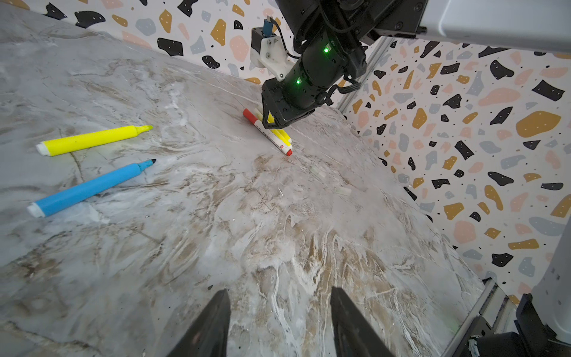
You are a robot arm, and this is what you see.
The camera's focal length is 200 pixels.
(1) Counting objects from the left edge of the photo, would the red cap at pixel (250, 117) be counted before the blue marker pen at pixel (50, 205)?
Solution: no
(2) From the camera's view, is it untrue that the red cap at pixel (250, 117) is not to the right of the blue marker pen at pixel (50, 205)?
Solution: yes
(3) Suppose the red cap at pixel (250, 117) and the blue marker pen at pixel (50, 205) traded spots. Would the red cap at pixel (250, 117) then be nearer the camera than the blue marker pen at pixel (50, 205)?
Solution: yes
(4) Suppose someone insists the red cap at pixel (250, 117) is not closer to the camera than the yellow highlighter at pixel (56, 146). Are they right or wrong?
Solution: right
